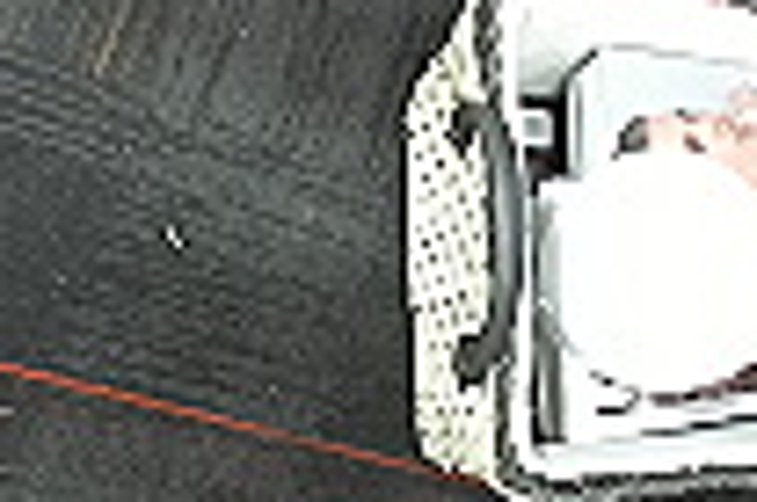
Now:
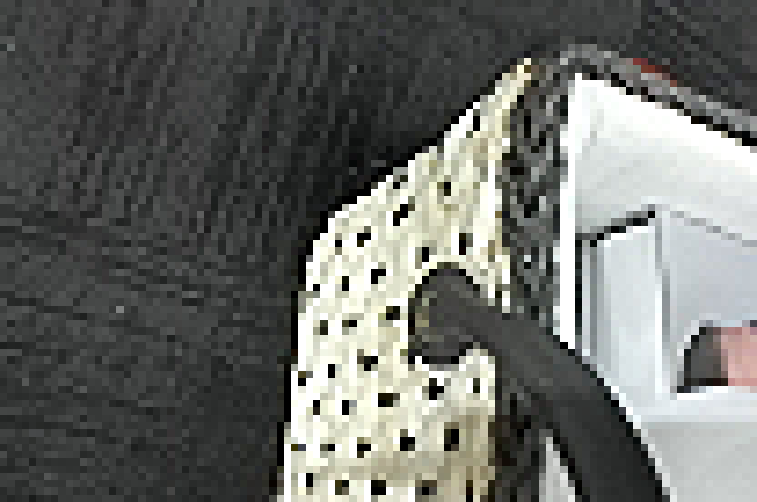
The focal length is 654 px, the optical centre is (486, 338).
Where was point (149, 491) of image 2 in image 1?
[324, 353]
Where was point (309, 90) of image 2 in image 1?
hidden
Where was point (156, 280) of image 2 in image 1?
[332, 198]
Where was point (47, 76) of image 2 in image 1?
[266, 54]
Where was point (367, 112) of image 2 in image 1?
hidden
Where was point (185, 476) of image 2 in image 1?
[352, 345]
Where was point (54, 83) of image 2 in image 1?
[270, 58]
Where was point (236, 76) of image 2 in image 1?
[389, 51]
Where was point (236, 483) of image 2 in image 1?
[388, 355]
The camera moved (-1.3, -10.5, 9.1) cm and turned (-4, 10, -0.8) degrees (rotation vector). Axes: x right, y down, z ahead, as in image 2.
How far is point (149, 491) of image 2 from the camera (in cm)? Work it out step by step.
Same point in image 1: (324, 353)
Lens distortion: small
With the camera's turn undone = (324, 353) rotated by (4, -10, 0.8) degrees = (196, 303)
Disparity in y = 303 − 491 = -188 px
Pixels from centre = 303 − 338 = -35 px
Depth = (focal length × move down − pixels from centre × move ahead) / disparity = (654 × (-10.5) − (-35) × 9.1) / (-188) = (-6867 − (-318.5)) / (-188) = -6548.5 / (-188) = 34.8 cm
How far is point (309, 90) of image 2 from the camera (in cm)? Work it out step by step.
Same point in image 1: hidden, so can't triangulate
Depth by eye ≈ 38.6 cm
